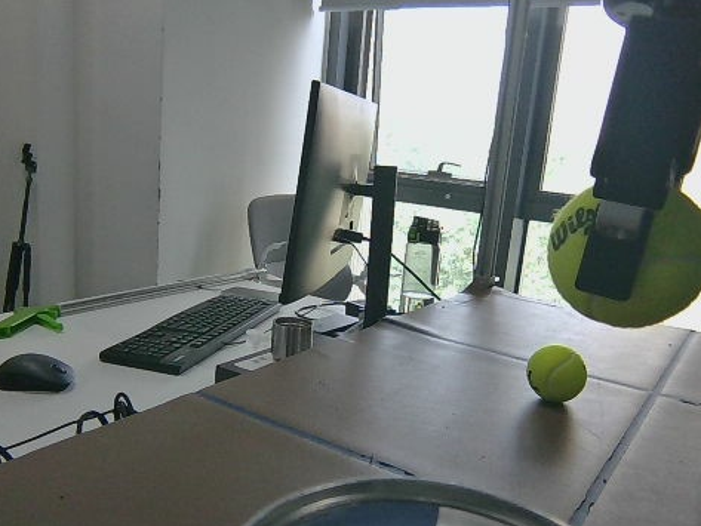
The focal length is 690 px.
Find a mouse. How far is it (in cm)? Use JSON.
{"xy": [27, 371], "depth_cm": 95.9}
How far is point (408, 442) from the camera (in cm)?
66.8
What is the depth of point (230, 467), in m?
0.588
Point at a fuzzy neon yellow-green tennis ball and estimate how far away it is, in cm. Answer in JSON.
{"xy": [555, 369], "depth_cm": 78.0}
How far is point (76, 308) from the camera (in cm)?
133.7
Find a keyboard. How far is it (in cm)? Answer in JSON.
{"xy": [175, 344], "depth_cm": 114.9}
